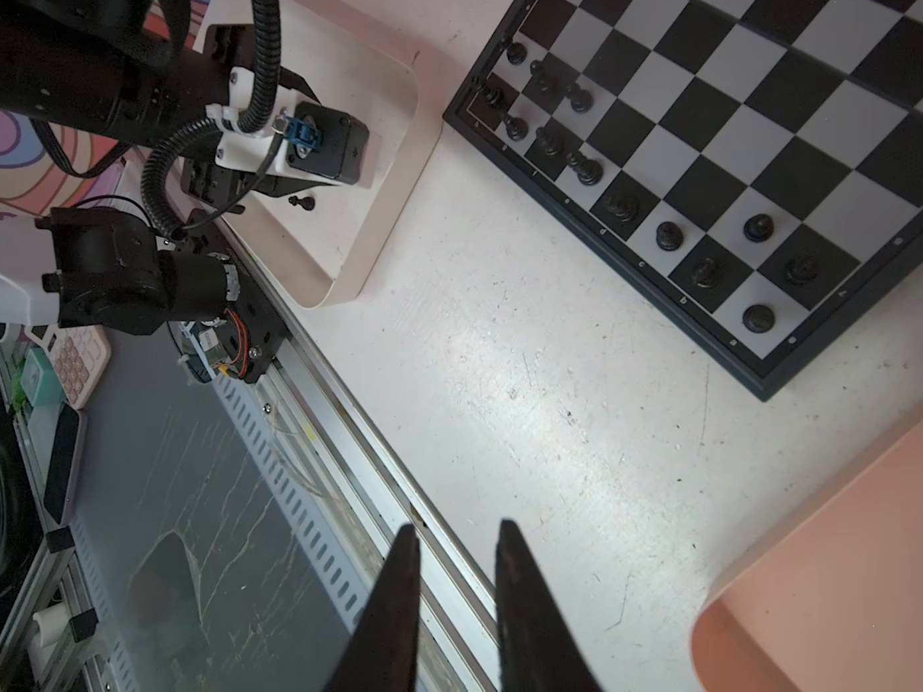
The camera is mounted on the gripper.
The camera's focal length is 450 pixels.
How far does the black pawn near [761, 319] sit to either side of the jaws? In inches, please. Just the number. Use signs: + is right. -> 5.8
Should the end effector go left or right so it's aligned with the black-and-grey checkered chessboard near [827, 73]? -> right
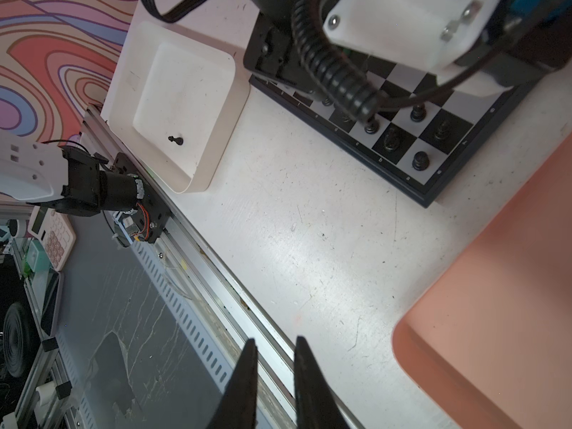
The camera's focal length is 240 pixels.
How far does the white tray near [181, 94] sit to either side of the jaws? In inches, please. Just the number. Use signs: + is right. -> -5.9
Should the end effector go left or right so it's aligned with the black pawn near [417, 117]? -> right
